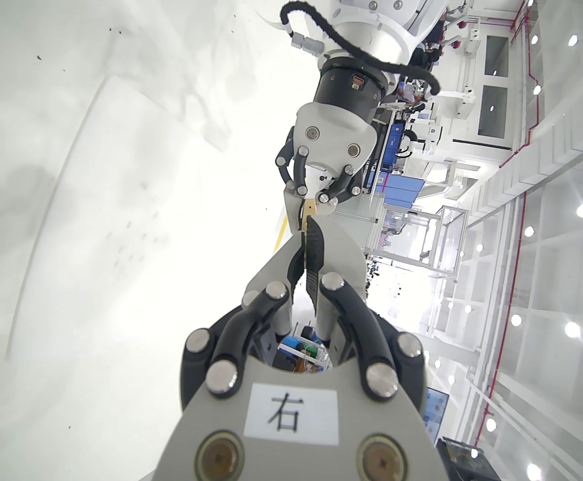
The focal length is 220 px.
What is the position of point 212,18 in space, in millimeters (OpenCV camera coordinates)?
(-111, -287, 269)

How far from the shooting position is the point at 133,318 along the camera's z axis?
0.898 ft

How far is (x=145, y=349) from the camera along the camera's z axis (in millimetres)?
297

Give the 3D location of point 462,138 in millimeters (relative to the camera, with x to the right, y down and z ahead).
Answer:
(5012, -2701, 6103)

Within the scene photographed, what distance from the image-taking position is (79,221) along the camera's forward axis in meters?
0.20

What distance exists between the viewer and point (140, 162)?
0.788 ft

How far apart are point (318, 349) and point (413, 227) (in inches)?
96.43

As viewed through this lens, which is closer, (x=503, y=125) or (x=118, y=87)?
(x=118, y=87)

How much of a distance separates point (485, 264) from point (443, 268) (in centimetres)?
463.6

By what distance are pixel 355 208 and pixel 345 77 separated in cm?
320.4

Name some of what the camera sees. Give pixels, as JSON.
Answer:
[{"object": "black braided cable", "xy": [365, 57]}]

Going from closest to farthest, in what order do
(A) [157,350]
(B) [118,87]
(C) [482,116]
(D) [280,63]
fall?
(B) [118,87]
(A) [157,350]
(D) [280,63]
(C) [482,116]

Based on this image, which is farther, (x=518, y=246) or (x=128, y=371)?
(x=518, y=246)

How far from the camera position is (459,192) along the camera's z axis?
24.201 feet

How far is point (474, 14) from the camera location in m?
5.22

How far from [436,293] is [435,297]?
0.12 m

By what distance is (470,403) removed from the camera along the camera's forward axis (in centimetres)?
503.8

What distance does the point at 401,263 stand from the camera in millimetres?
3204
